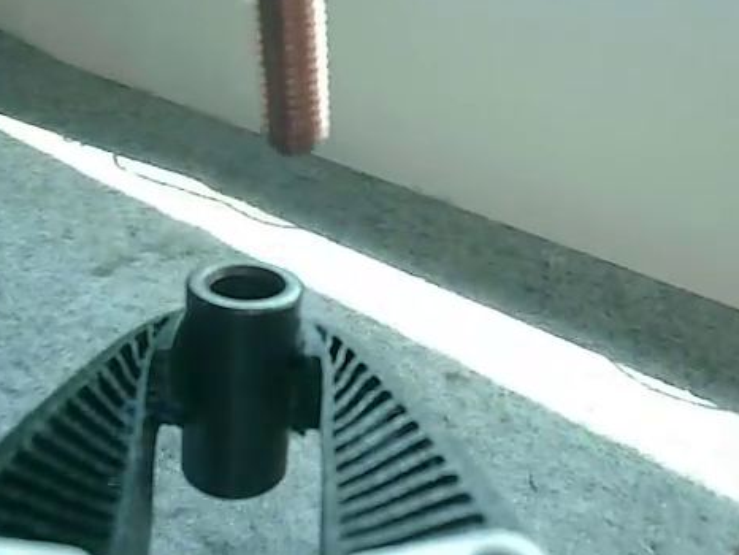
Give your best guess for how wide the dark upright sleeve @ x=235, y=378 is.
Close to 2.1 centimetres.

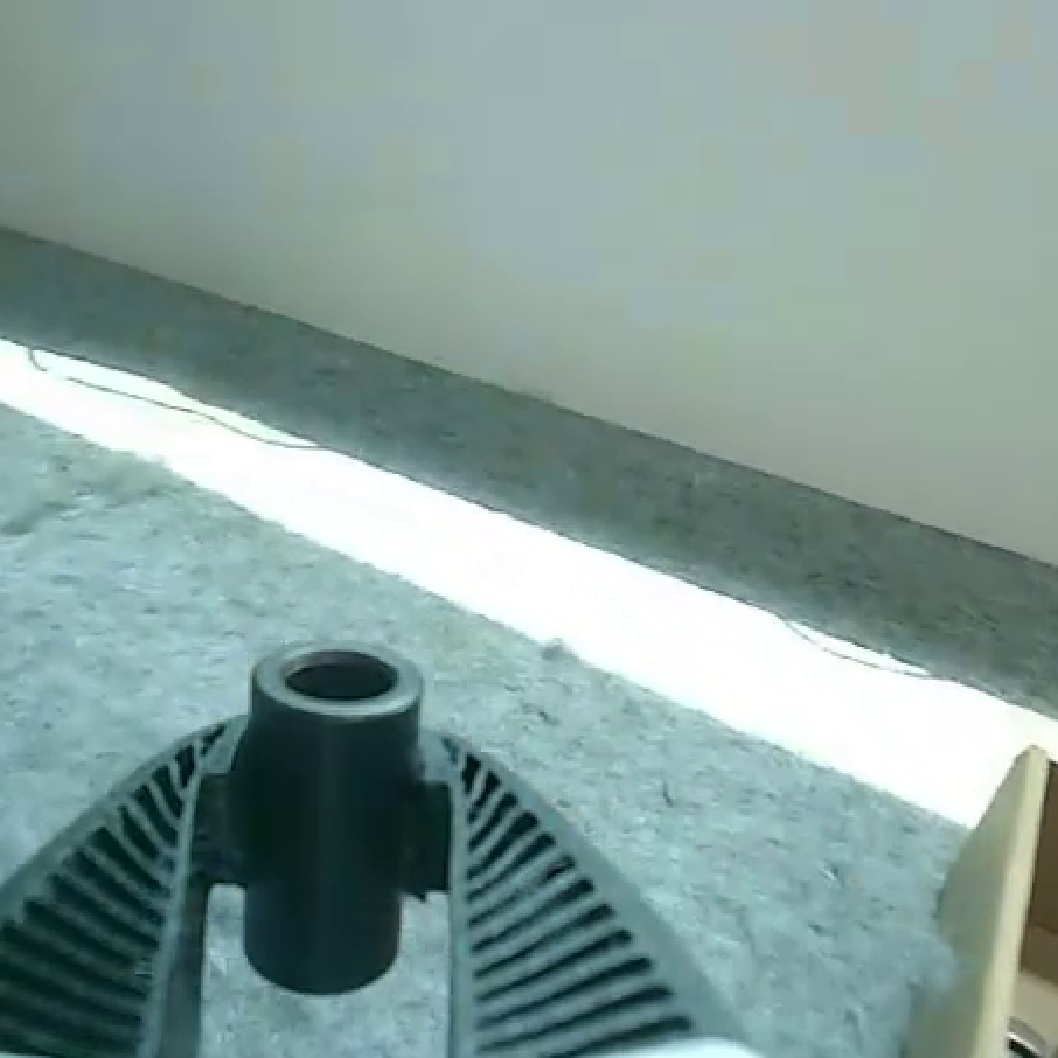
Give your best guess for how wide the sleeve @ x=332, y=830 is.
Close to 2.1 centimetres.

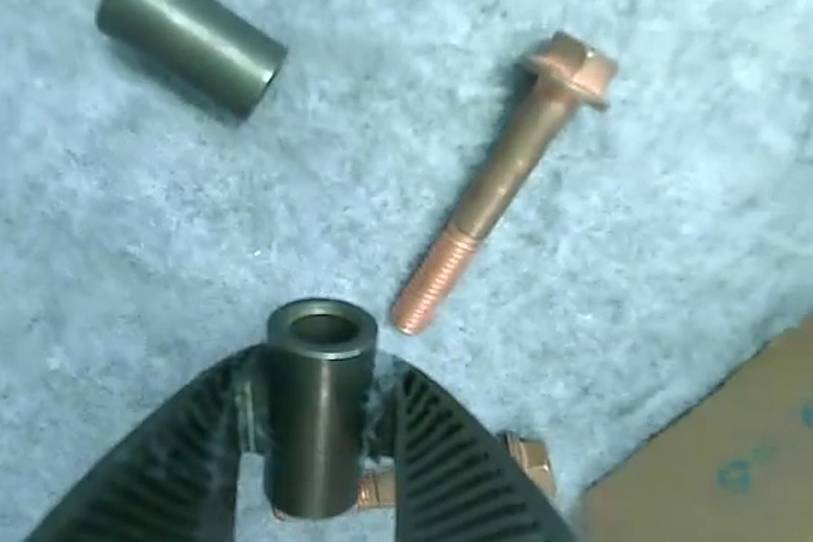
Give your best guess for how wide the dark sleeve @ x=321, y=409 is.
Close to 1.8 centimetres.

